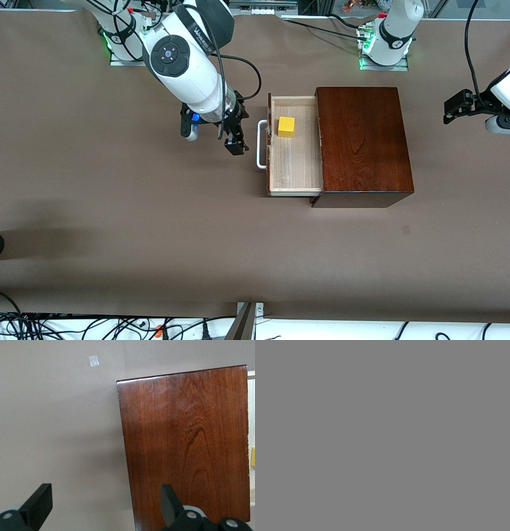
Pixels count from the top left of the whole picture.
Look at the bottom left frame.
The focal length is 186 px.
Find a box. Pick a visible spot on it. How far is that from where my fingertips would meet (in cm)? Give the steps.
Where the fingertips would meet: at (106, 488), depth ~ 16.4 cm
Box: at (188, 445), depth ~ 37.9 cm
Ahead = object depth - fingertip depth = 37.9 - 16.4 = 21.5 cm
Right of the fingertips ~ 15.4 cm
Down from the fingertips ~ -0.7 cm
Distance = sqrt(ahead**2 + right**2 + down**2) = sqrt(21.5**2 + 15.4**2 + (-0.7)**2) = 26.5 cm
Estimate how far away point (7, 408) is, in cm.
57.2
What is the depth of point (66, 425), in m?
0.583
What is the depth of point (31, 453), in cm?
59.4
